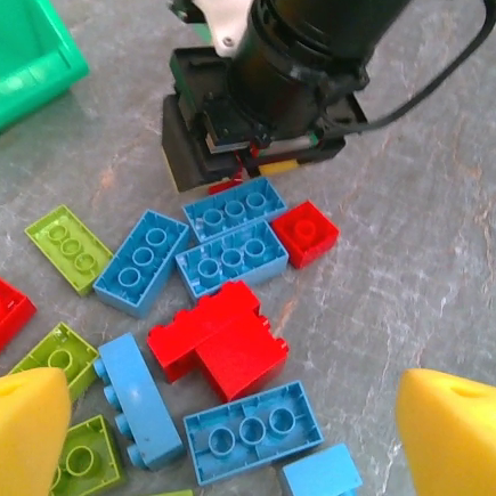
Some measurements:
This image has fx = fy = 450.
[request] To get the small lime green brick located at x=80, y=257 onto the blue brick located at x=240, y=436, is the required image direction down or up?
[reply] Down.
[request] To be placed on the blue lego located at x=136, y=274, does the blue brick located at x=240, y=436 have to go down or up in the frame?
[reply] Up.
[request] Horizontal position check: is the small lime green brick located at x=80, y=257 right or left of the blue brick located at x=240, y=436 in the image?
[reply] Left.
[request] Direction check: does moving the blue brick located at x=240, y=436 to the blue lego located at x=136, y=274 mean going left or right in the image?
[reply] Left.
